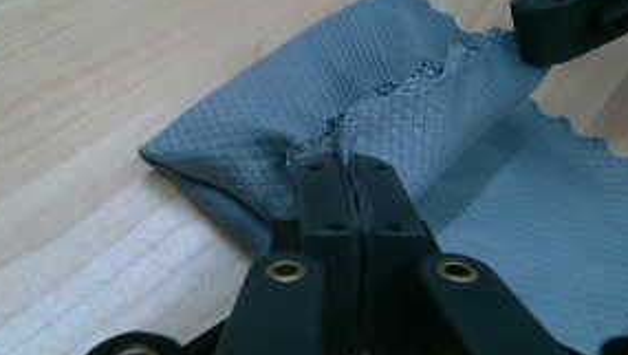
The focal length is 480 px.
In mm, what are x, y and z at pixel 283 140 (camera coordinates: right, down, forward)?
(-7, -9, 112)

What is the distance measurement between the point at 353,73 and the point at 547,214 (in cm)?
7.3

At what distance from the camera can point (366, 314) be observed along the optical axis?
0.077 metres

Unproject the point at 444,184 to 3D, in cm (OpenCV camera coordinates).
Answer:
(3.8, 0.2, 14.3)

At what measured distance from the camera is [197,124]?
11.5 cm

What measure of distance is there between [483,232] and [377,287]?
7.1cm

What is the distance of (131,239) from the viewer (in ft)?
0.412

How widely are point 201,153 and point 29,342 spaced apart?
0.193ft

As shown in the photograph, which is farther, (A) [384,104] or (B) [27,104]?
(B) [27,104]

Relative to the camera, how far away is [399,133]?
106 millimetres

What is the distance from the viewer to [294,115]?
0.400 ft

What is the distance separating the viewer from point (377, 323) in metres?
0.075

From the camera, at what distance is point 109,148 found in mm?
139

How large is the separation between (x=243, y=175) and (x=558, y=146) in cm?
11.6

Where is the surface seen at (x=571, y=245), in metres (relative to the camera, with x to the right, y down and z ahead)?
(0.075, 0.020, 0.142)

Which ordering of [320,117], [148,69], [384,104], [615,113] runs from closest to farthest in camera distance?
[384,104] → [320,117] → [148,69] → [615,113]

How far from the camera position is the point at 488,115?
0.130 metres

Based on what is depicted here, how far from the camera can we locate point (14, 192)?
0.126 m

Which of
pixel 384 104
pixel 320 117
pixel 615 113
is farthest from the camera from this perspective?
pixel 615 113

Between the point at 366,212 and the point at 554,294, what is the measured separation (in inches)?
2.91

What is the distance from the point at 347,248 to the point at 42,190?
9.5 cm

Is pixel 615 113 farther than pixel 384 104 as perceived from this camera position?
Yes
